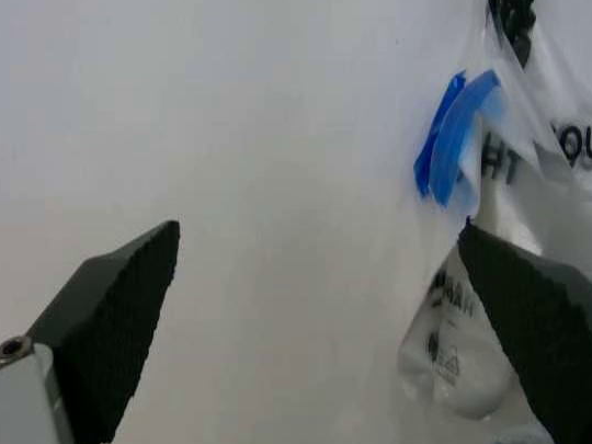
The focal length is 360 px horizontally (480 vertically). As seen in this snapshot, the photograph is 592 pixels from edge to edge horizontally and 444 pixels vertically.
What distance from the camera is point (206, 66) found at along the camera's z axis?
17.59 inches

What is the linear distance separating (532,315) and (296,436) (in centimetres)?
50.6

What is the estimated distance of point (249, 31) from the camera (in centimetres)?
44.2

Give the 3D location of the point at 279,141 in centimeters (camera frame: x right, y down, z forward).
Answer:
(-2.2, -7.8, 46.6)

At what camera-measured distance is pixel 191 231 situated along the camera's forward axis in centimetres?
48.0

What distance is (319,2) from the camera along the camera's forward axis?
44.0 cm

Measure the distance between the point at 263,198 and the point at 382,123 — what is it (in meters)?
0.172

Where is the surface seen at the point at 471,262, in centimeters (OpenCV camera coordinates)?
(6.0, 1.0, 12.2)

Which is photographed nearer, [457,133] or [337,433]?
[457,133]

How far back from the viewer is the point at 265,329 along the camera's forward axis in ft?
1.666

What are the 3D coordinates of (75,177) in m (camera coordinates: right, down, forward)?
(-0.292, -0.045, 0.462)

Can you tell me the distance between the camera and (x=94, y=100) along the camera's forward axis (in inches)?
17.62

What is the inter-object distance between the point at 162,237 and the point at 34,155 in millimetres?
459

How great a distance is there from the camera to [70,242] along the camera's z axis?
0.476m

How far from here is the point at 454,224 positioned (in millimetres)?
417

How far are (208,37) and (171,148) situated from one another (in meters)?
0.115

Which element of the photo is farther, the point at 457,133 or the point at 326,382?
the point at 326,382

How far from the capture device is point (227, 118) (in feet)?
1.503

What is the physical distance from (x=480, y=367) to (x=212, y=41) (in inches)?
17.62

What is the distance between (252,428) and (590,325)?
1.718 ft
